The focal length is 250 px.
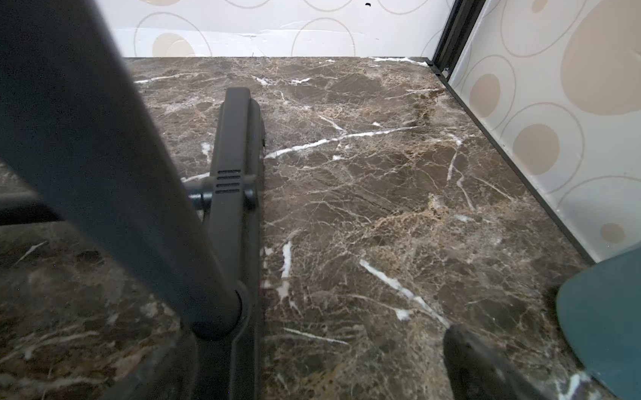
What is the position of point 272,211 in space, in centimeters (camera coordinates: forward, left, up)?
(20.5, 3.9, -0.8)

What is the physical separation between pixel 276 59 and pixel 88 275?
1.029ft

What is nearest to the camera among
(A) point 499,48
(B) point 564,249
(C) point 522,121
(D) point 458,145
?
(B) point 564,249

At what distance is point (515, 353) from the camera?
0.518 feet

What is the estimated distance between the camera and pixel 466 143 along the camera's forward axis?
274 millimetres

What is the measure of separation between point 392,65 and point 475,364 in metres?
0.376

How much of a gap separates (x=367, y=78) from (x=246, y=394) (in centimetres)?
34.2

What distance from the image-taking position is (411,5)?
1.235 feet

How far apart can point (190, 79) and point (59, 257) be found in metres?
0.223

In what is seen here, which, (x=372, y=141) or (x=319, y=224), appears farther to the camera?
(x=372, y=141)

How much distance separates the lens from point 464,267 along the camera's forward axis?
0.189m

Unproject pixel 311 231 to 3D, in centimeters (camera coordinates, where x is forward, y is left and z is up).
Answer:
(19.7, 0.7, -2.2)

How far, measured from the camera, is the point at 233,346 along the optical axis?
11.6 centimetres

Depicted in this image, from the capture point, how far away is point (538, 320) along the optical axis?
0.558 feet

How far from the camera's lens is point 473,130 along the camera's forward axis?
29.0 centimetres

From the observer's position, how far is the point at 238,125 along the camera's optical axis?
202 millimetres

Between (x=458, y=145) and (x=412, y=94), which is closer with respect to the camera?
(x=458, y=145)

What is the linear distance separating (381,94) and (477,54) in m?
0.192

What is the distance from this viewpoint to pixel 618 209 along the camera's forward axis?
0.240 m

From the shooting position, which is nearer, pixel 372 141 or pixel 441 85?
pixel 372 141

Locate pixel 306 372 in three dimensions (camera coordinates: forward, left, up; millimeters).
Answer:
(144, 8, -90)

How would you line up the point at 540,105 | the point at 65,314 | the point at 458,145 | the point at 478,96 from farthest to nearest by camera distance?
the point at 478,96 > the point at 540,105 > the point at 458,145 > the point at 65,314

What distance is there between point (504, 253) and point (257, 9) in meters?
0.402
